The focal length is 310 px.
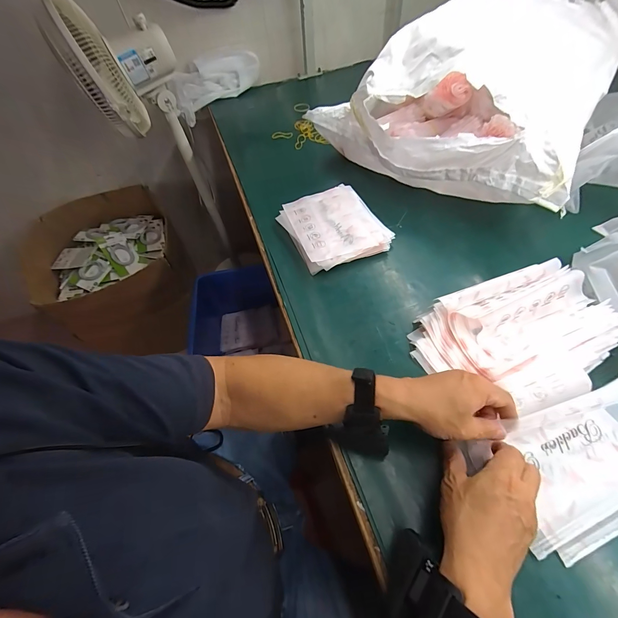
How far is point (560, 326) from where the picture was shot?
1.447 ft

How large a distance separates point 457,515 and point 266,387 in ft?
0.721

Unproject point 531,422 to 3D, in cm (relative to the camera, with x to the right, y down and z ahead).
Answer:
(25.1, 12.8, 35.0)

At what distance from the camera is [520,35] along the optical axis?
57.2 cm

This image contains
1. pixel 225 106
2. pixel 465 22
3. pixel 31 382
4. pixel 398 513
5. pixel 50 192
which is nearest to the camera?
pixel 31 382

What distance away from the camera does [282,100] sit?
109.2 centimetres

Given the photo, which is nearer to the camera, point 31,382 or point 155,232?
point 31,382

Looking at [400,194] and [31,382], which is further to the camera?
[400,194]

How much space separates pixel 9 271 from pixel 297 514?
53.27 inches

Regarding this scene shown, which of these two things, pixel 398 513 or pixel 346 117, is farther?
pixel 346 117

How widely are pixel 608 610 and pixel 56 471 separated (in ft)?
1.600

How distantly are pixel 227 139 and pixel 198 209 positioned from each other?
376mm

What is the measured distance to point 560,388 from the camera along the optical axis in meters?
0.377

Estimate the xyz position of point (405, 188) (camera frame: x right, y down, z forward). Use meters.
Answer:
(0.208, -0.260, 0.671)

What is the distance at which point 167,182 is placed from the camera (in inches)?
47.72

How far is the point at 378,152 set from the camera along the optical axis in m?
0.649

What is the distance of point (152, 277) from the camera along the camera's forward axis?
1.019 metres

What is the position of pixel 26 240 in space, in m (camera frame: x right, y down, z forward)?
(-1.107, -0.267, 1.218)

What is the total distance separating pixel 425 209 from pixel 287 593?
2.305ft

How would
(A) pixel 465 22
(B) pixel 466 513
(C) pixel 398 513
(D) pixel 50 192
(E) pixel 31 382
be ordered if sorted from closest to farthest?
1. (E) pixel 31 382
2. (B) pixel 466 513
3. (C) pixel 398 513
4. (A) pixel 465 22
5. (D) pixel 50 192

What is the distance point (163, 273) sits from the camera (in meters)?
1.023

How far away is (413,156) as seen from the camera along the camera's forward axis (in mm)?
578

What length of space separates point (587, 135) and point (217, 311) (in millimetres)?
1314
